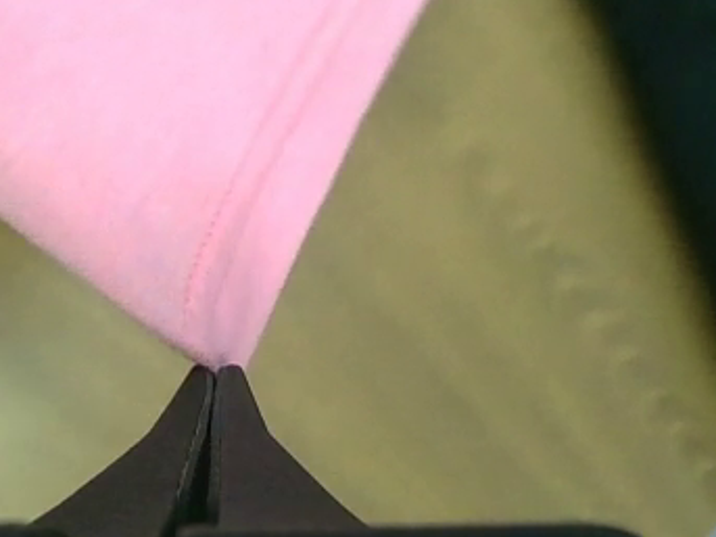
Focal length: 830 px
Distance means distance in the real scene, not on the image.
Distance (point (489,431), point (241,65)) - 170 millimeters.
point (63,400) depth estimate - 245 millimeters.
3D distance between point (99,370) and point (627,1) - 205 millimeters.
point (422,281) z distance from camera - 293 millimeters.
